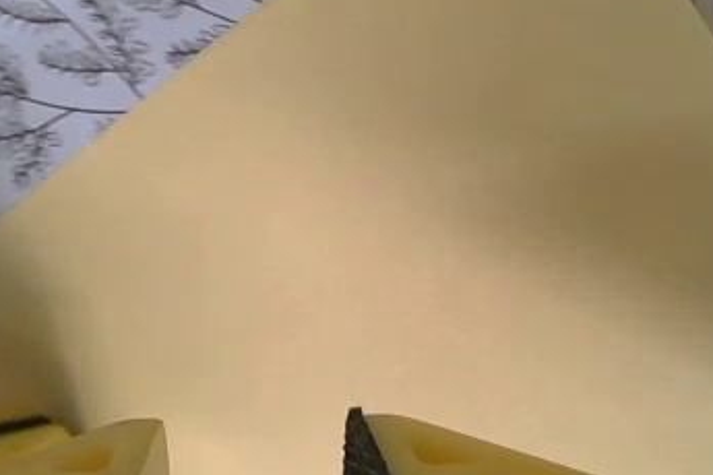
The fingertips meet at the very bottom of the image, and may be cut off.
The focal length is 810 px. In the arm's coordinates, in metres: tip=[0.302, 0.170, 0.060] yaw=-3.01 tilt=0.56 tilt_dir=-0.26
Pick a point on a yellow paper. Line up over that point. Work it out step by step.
Yellow paper: at (474, 188)
Going straight down, the gripper lands at: (408, 296)
Offset right in the image ≈ 0.011 m
Offset up in the image ≈ 0.020 m
Image right, in the arm's axes = (cos(yaw), sin(yaw)) = (cos(-3.01), sin(-3.01)) = (-0.991, -0.131)
Image up, in the arm's axes = (-sin(yaw), cos(yaw)) = (0.131, -0.991)
Move = offset right × image right + offset up × image up = 0.011 × (-0.991, -0.131) + 0.020 × (0.131, -0.991) = (-0.008, -0.021) m
Goal = tip + move = (0.302, 0.170) + (-0.008, -0.021) = (0.294, 0.149) m
Distance to move = √((-0.008)² + (-0.021)²) = 0.022 m
Lined up to begin with (within 0.02 m)? 0.022 ≥ 0.02, so no
